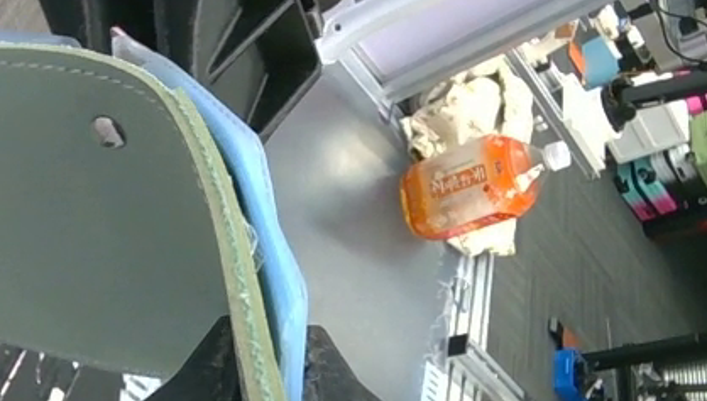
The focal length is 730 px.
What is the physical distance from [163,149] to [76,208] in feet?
0.106

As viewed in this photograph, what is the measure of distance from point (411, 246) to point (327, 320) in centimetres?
22.4

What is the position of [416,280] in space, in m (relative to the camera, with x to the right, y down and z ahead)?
(0.077, 0.100, 0.925)

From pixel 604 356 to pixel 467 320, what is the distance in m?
3.125

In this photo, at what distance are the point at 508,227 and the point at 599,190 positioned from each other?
4190mm

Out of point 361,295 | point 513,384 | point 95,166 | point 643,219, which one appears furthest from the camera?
point 643,219

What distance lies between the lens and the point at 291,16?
0.213 meters

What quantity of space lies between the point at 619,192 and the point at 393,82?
15.129 feet

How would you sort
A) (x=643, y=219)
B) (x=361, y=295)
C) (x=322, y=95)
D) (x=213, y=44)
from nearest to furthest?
(x=213, y=44)
(x=361, y=295)
(x=322, y=95)
(x=643, y=219)

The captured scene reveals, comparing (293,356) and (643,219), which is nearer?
(293,356)

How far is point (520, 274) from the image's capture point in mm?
3568

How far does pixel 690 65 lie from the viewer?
105.1cm

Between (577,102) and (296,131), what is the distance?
935mm

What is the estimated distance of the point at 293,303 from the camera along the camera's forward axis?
0.111 metres

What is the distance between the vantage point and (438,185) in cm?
91.6

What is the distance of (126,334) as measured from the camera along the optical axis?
167mm

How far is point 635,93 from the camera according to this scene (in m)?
1.526

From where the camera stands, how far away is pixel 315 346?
0.400 ft

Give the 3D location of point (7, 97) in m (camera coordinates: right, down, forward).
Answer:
(-0.060, -0.018, 0.121)

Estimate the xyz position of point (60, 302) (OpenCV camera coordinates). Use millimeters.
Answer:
(-69, 24, 166)

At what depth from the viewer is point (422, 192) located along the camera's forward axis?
92.9cm

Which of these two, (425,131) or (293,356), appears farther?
(425,131)
